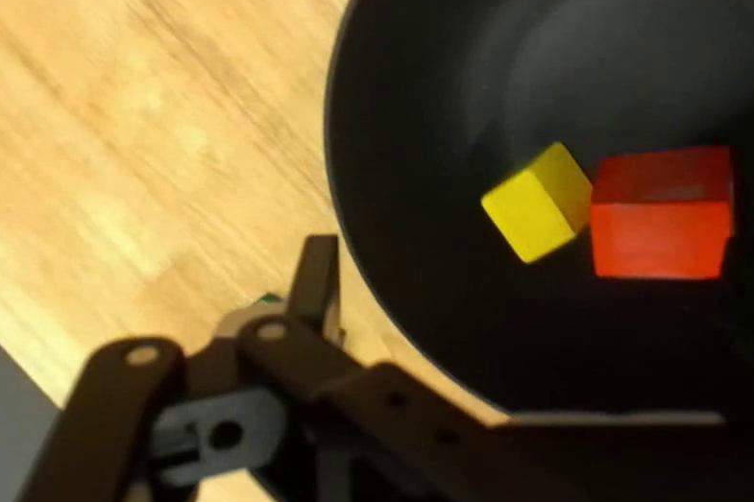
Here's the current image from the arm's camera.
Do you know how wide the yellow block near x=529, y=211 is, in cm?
3.4 centimeters
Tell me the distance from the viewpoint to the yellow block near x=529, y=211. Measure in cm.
23.1 centimeters
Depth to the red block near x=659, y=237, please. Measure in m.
0.208 meters
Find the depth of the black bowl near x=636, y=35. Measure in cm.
22.5 centimeters
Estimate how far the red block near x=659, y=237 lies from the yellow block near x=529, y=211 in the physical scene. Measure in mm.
42 millimeters
